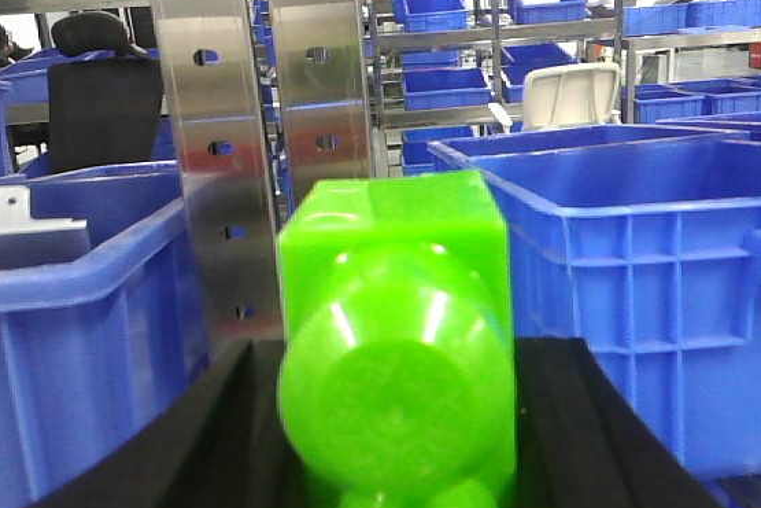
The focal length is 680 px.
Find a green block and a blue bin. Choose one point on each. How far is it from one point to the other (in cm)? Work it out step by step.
Green block: pixel (396, 378), depth ≈ 8.1 cm
Blue bin: pixel (92, 341), depth ≈ 31.1 cm
Offset across the image ≈ 14.7 cm
Depth offset = 31.1 - 8.1 = 23.0 cm
Distance = √(offset across the image² + depth offset²) = √(14.7² + 23.0²) = 27.3 cm
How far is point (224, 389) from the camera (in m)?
0.10
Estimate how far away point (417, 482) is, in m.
0.08
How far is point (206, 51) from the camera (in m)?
0.35
